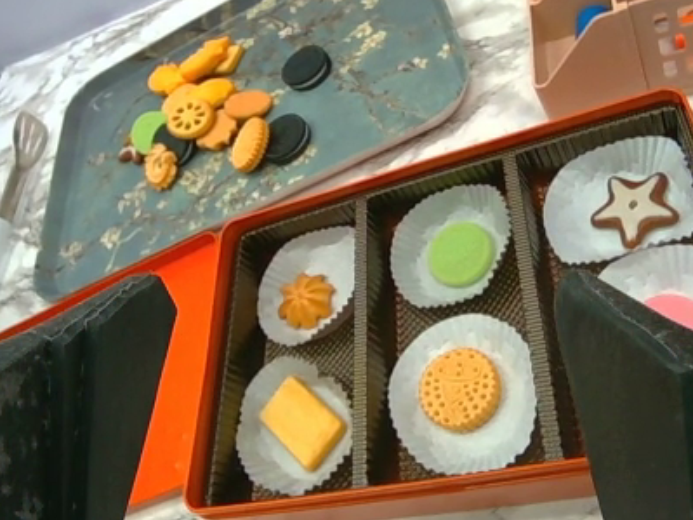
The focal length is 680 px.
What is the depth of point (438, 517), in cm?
37.5
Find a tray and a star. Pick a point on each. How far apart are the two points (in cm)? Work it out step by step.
Tray: at (363, 0), depth ≈ 66.0 cm
Star: at (638, 209), depth ≈ 40.3 cm
Gap across the image ≈ 26.1 cm
Depth gap = 66.0 - 40.3 = 25.7 cm
Distance = √(gap across the image² + depth gap²) = √(26.1² + 25.7²) = 36.6 cm
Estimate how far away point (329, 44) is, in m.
0.645
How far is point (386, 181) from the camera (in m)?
0.456
